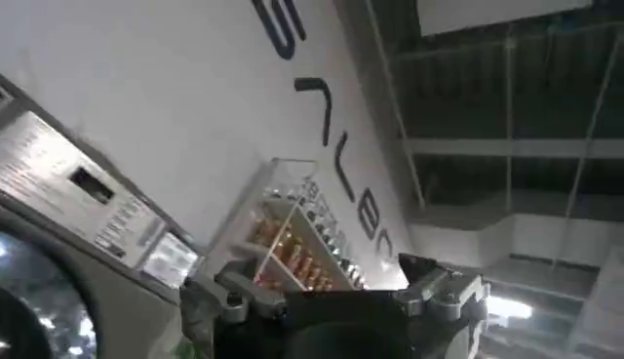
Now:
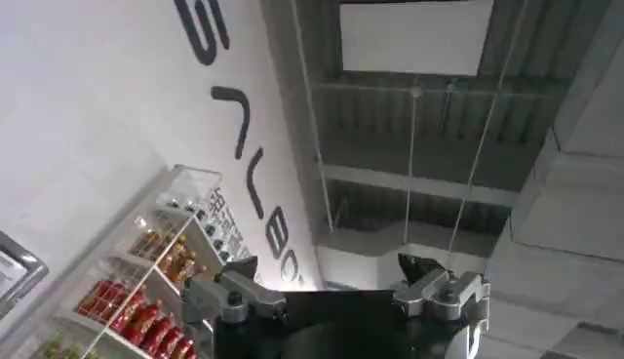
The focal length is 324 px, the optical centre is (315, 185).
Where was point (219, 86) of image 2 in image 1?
[301, 77]
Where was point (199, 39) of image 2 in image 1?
[278, 37]
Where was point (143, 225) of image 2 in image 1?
[254, 217]
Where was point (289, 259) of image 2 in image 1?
[382, 239]
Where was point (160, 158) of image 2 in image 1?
[258, 153]
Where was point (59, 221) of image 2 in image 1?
[190, 219]
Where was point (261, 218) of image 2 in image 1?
[353, 200]
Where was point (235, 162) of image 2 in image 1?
[323, 149]
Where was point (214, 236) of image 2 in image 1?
[316, 221]
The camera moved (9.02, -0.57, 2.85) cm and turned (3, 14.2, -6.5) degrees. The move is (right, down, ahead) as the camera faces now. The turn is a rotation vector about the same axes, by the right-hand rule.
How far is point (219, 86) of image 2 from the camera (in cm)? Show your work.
Match in image 1: (301, 77)
Lens distortion: small
With the camera's turn undone = (301, 77) rotated by (-3, -14.2, 6.5) degrees = (231, 86)
Disparity in x = 231 − 219 = 12 px
Pixels from centre = 231 − 315 = -84 px
Depth = (focal length × move right − pixels from centre × move ahead) ÷ disparity = (324 × 9.02 − (-84) × 2.85) ÷ 12 = (2922.48 − (-239.4)) ÷ 12 = 3161.88 ÷ 12 = 263.5 cm
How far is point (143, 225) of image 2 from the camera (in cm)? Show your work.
Match in image 1: (254, 217)
Lens distortion: small
With the camera's turn undone = (254, 217) rotated by (-3, -14.2, 6.5) degrees = (160, 225)
Disparity in x = 160 − 143 = 17 px
Pixels from centre = 160 − 315 = -155 px
Depth = (focal length × move right − pixels from centre × move ahead) ÷ disparity = (324 × 9.02 − (-155) × 2.85) ÷ 17 = (2922.48 − (-441.75)) ÷ 17 = 3364.23 ÷ 17 = 197.9 cm
